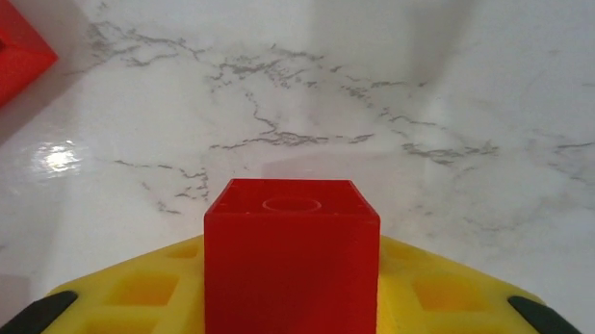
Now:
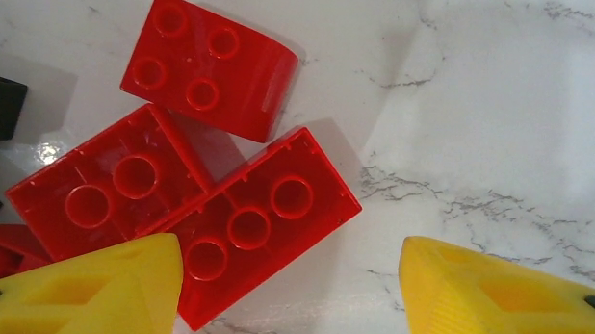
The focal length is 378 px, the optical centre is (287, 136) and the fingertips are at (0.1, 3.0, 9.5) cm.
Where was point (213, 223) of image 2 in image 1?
out of view
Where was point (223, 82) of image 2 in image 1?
out of view
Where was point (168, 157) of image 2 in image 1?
out of view
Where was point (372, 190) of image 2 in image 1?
[108, 54]
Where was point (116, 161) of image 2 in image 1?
out of view
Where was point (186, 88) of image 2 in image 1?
out of view
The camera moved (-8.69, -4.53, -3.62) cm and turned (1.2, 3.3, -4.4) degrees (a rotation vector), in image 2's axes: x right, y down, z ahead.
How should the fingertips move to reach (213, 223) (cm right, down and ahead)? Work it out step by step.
Same point in image 1: out of view, so can't triangulate
Depth ≈ 11.3 cm
Right of the camera = (x - centre x) × depth / focal length = (213 - 287) × 11.3 / 378 = -2.2 cm
Down from the camera = (y - centre y) × depth / focal length = (223 - 136) × 11.3 / 378 = 2.6 cm
From the fingertips = (right, down, depth) - fingertips = (-2.2, 2.6, 11.3) - (0.1, 3.0, 9.5) = (-2.3, -0.4, 1.8) cm
Is that point where the fingertips would close? no
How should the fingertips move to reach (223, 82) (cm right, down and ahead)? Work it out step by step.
Same point in image 1: out of view, so can't triangulate
Depth ≈ 11.1 cm
Right of the camera = (x - centre x) × depth / focal length = (223 - 287) × 11.1 / 378 = -1.9 cm
Down from the camera = (y - centre y) × depth / focal length = (82 - 136) × 11.1 / 378 = -1.6 cm
From the fingertips = (right, down, depth) - fingertips = (-1.9, -1.6, 11.1) - (0.1, 3.0, 9.5) = (-2.0, -4.6, 1.6) cm
Is that point where the fingertips would close? no
